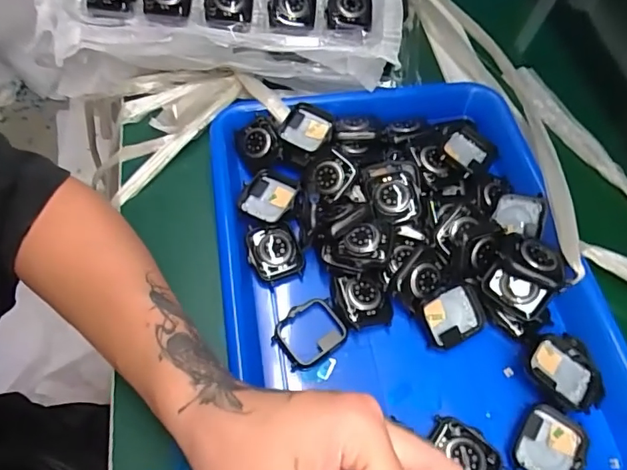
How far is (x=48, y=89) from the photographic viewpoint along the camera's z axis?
1.350m

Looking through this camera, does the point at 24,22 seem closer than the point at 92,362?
No

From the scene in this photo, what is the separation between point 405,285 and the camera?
339 millimetres

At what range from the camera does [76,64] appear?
0.413 metres

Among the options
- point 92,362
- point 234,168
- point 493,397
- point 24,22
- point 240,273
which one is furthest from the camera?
point 24,22

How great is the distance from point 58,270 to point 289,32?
0.821 feet

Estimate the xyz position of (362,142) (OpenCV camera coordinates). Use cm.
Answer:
(3.9, -7.4, 39.4)

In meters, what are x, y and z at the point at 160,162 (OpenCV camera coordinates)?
(-0.126, -0.060, 0.395)

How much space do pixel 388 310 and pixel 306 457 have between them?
0.152m

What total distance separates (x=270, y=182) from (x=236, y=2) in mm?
152

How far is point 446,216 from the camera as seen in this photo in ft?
1.159

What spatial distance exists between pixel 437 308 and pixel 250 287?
134 mm

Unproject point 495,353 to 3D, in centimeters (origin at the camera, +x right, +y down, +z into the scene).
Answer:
(12.3, 8.0, 33.7)

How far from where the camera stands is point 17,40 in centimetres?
125.9

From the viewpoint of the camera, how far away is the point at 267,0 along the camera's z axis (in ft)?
1.341

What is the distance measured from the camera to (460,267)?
348 mm

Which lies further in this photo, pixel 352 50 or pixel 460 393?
pixel 352 50

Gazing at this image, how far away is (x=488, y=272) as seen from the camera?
1.123ft

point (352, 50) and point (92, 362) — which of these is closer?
point (352, 50)

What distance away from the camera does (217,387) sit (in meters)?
0.229

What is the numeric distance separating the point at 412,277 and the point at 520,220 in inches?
4.02

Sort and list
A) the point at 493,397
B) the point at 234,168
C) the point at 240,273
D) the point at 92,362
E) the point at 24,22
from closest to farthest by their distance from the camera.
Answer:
1. the point at 493,397
2. the point at 240,273
3. the point at 234,168
4. the point at 92,362
5. the point at 24,22
